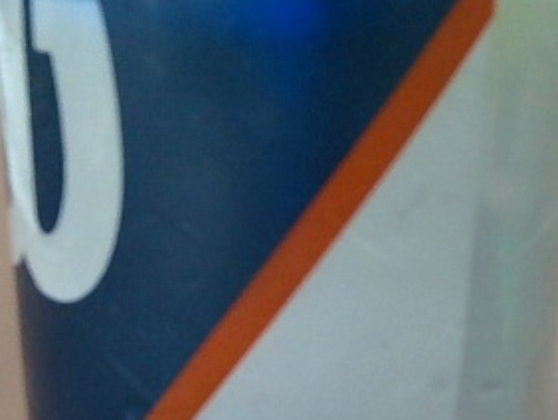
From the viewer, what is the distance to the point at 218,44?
72mm

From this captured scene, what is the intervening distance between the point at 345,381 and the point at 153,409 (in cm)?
2.1

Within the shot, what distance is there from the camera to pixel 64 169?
0.267 ft

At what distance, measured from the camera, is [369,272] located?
0.249ft

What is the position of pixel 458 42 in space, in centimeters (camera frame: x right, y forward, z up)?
(1.7, 7.3, 1.6)

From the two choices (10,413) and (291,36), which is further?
(10,413)

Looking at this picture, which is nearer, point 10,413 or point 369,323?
point 369,323

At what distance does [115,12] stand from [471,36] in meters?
0.034

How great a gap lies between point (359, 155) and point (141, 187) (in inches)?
0.85

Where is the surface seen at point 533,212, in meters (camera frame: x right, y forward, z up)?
(0.027, 0.081, 0.000)

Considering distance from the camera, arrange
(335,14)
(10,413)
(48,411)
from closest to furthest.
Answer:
(335,14) < (48,411) < (10,413)

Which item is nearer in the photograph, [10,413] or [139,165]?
[139,165]

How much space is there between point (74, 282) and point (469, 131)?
1.74 inches

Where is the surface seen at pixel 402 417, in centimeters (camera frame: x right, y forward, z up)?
(1.3, 7.9, -2.2)

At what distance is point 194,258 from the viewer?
0.253 feet

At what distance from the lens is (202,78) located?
0.073 metres

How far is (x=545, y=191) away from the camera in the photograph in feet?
0.266

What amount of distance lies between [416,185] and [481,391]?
2.5cm

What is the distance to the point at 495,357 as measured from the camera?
0.082 m

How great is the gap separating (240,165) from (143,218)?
0.038 feet

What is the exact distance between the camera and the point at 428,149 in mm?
75

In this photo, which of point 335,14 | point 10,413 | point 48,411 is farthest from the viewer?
point 10,413

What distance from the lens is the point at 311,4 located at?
71 millimetres
